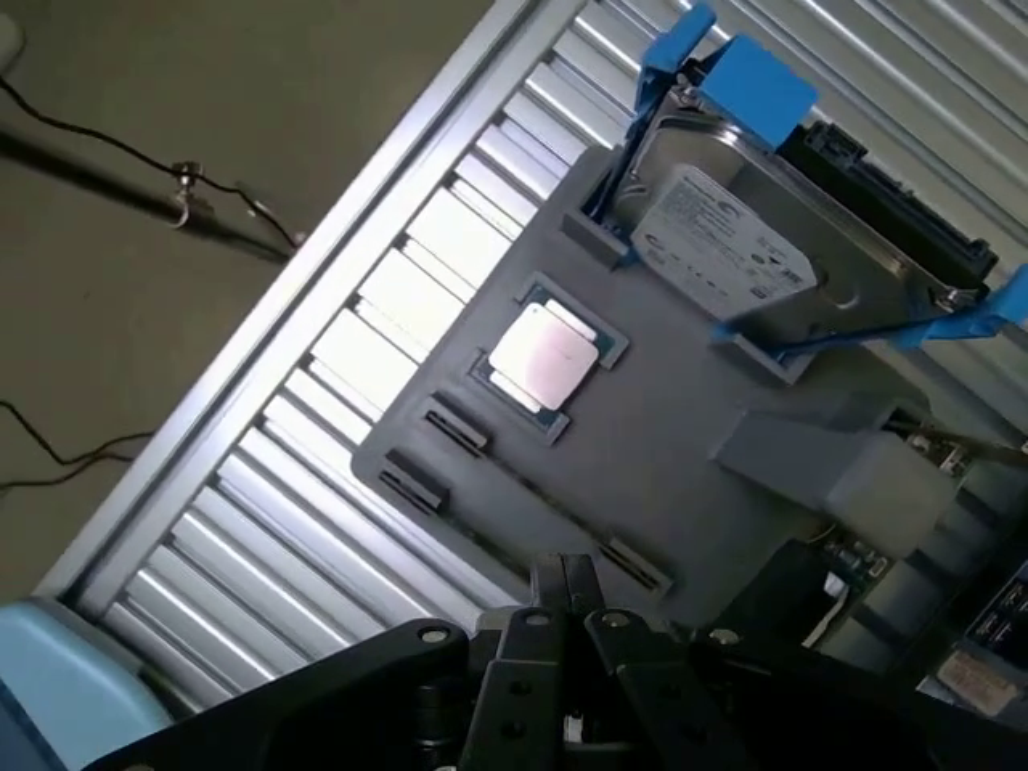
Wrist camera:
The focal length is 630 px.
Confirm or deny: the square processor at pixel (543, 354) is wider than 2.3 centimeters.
Yes
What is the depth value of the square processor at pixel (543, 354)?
303 millimeters
